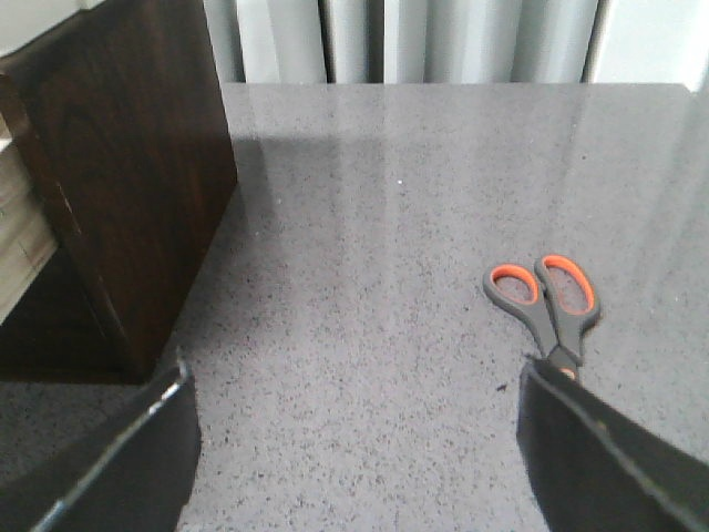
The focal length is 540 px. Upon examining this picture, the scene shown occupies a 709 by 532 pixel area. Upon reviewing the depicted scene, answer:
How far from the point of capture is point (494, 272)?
16.23 inches

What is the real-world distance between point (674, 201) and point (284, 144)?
0.386 metres

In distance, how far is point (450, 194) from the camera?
0.510m

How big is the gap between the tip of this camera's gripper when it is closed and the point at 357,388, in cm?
23.3

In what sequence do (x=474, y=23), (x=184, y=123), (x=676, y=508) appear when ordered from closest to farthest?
(x=676, y=508) < (x=184, y=123) < (x=474, y=23)

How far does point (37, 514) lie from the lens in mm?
65

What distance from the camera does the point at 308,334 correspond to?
1.249 ft

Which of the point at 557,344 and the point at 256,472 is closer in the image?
the point at 256,472

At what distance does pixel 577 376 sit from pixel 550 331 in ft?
0.115

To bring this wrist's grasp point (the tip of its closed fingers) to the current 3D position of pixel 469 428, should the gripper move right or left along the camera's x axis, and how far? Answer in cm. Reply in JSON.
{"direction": "right", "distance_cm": 6.4}

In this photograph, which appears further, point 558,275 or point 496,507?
point 558,275

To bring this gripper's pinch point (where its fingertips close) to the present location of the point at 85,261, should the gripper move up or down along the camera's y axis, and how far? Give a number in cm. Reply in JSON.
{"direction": "up", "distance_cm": 2.8}

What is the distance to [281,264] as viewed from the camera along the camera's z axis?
1.442ft

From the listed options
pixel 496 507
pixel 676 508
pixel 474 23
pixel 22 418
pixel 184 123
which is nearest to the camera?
pixel 676 508

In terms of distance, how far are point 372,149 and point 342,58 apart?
0.620ft

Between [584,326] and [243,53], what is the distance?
55.2cm

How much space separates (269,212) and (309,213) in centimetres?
3.7

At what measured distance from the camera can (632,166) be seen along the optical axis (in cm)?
53.6

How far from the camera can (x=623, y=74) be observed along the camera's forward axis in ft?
2.238

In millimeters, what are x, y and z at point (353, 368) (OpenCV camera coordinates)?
(-3, 75, 356)

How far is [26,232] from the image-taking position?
25.5 centimetres

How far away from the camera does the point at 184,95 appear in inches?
15.59

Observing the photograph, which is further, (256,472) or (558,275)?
(558,275)

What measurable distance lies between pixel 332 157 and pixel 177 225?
224 millimetres

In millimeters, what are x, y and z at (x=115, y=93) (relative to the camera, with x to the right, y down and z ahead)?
(-134, -89, 301)

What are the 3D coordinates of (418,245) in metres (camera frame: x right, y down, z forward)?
(0.050, -0.007, 0.453)

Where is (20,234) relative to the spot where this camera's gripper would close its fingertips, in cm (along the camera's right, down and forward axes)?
(-15.6, -4.1, 13.4)
